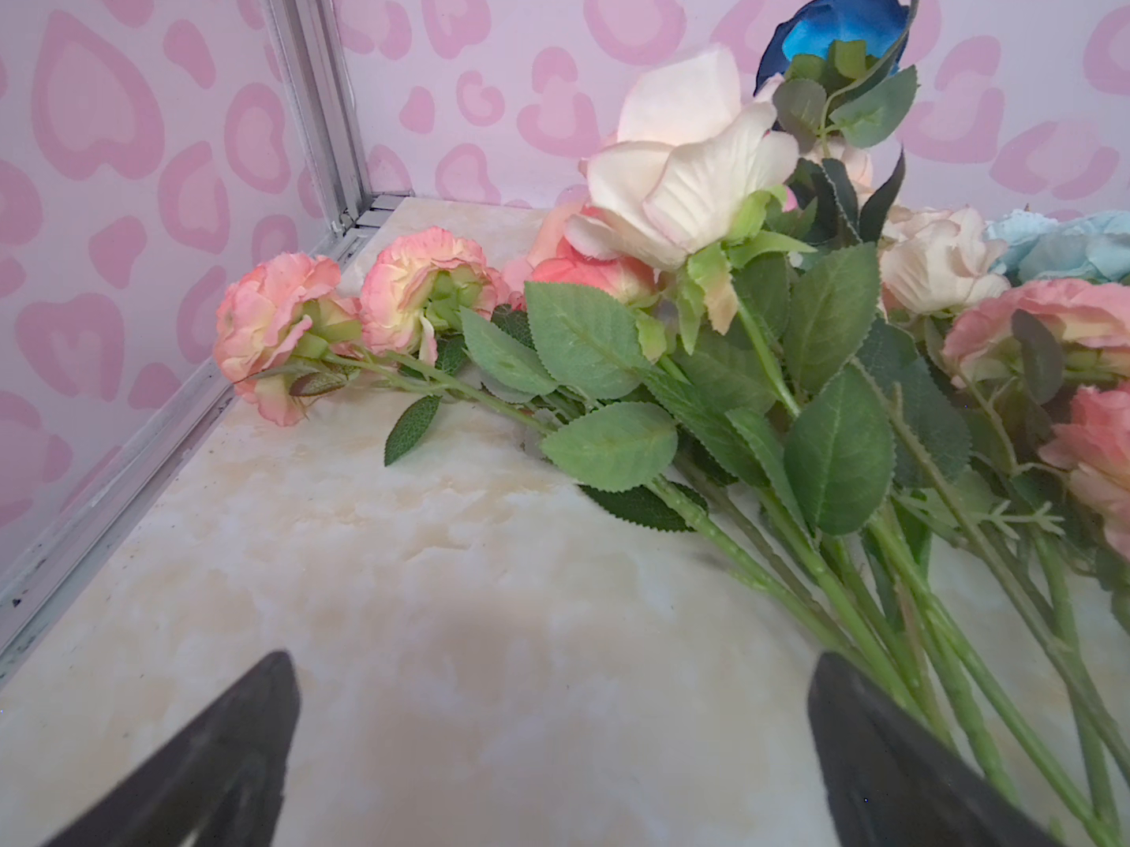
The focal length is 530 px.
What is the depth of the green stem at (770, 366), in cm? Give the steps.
Actual size ≈ 4.4 cm
Edge pixels: (739, 298), (794, 417)
Size in pixels = √((794 − 739)² + (417 − 298)²) = 131 px
Depth = focal length × actual size / size in pixels = 530 × 4.4 / 131 = 17.8 cm
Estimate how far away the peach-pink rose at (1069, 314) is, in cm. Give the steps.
Actual size ≈ 3.6 cm
Edge pixels: (1069, 278), (1069, 370)
Size in pixels = 370 − 278 = 92 px
Depth = focal length × actual size / size in pixels = 530 × 3.6 / 92 = 20.7 cm
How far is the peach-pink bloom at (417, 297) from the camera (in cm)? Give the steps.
Actual size ≈ 7.2 cm
Edge pixels: (364, 342), (479, 246)
Size in pixels = √((479 − 364)² + (342 − 246)²) = 150 px
Depth = focal length × actual size / size in pixels = 530 × 7.2 / 150 = 25.4 cm
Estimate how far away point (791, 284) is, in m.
0.19
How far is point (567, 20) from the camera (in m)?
0.38
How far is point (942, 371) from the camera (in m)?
0.26
